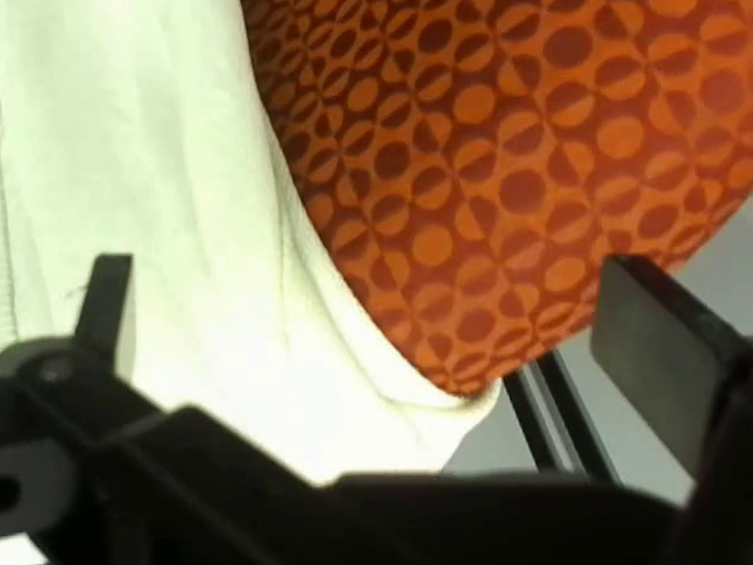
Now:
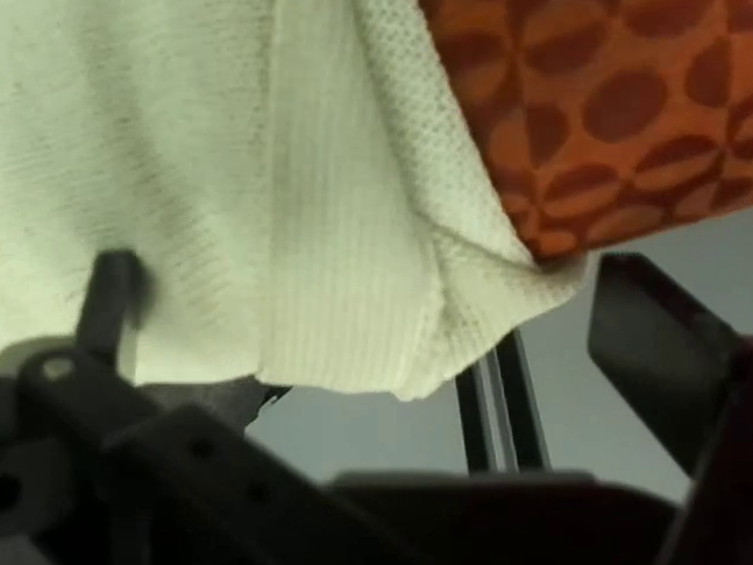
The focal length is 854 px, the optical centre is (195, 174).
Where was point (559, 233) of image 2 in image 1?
[469, 383]
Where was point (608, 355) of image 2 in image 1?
on the gripper
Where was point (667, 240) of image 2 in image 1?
hidden
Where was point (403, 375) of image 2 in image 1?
hidden
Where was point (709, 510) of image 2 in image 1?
on the gripper
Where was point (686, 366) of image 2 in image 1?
on the gripper
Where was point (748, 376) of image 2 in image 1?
on the gripper
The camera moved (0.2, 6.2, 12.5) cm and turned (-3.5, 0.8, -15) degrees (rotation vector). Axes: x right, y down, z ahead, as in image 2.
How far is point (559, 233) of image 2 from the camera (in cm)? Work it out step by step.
Same point in image 1: (469, 383)
Lens distortion: small
Without the rotation = (469, 383) rotated by (3.5, -0.8, 15) degrees = (397, 389)
Disparity in x = 397 - 559 = -162 px
Pixels from centre = 397 - 195 = 202 px
Depth = (focal length · move right - pixels from centre · move ahead) / disparity = (854 · 0.2 - 202 · 12.5) / (-162) = (170.8 - 2525) / (-162) = -2354.2 / (-162) = 14.5 cm
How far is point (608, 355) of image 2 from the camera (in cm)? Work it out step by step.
Same point in image 1: it moves with the camera, so can't triangulate
Depth ≈ 15.4 cm
